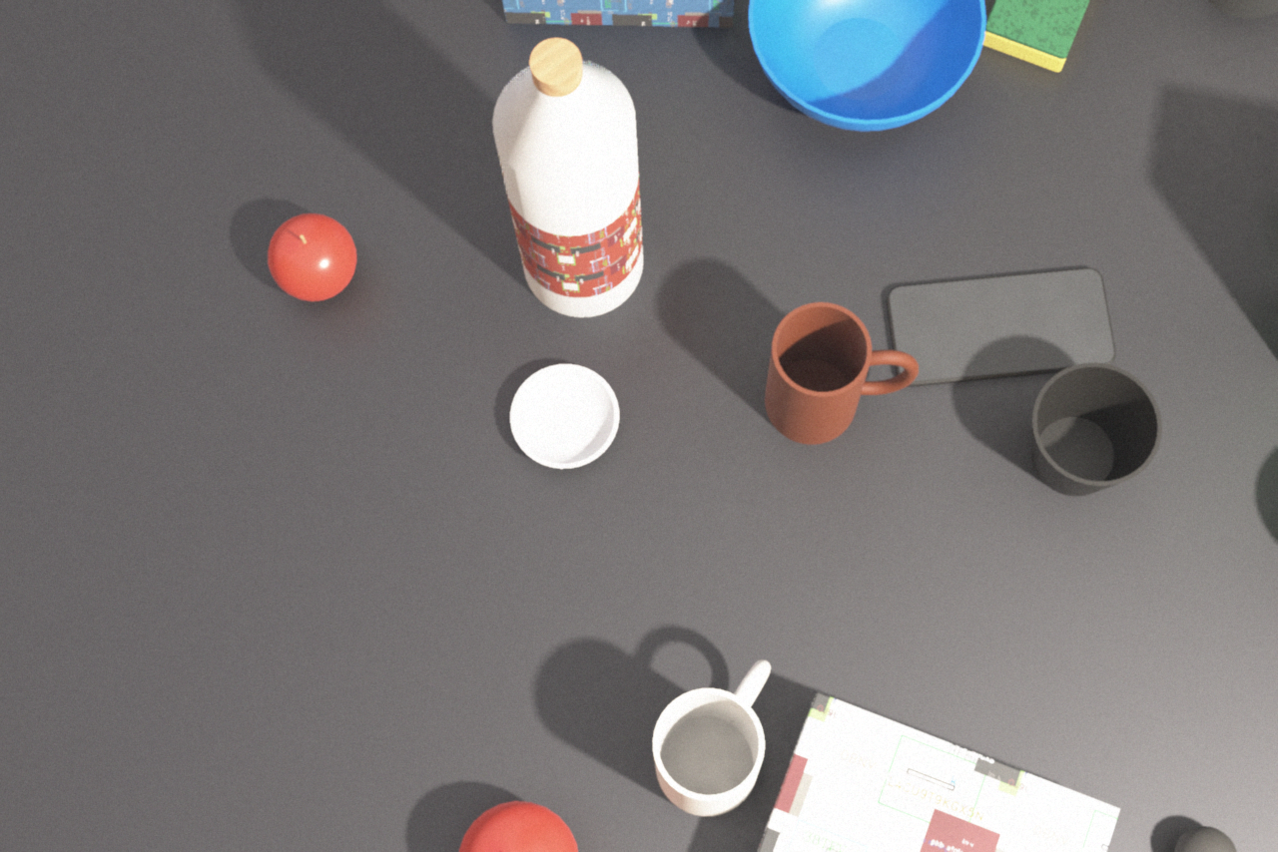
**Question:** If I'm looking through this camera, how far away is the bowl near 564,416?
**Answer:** Approx. 1.34 meters

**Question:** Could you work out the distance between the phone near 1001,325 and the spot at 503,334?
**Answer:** Approx. 0.36 meters

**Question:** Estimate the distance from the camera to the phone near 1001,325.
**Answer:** Approx. 1.35 meters

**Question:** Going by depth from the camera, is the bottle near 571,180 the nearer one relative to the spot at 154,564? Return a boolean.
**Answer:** True

